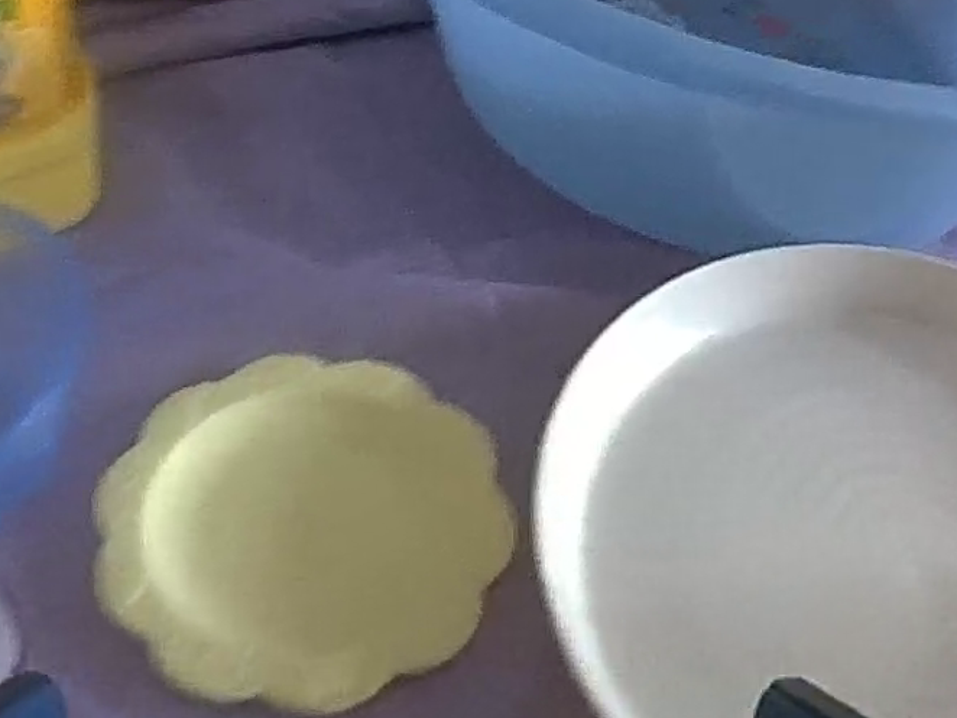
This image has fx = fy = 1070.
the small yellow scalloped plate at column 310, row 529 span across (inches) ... 3.9
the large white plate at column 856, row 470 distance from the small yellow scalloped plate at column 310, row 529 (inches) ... 5.5
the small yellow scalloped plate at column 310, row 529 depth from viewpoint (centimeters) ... 25.2
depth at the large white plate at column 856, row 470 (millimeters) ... 258
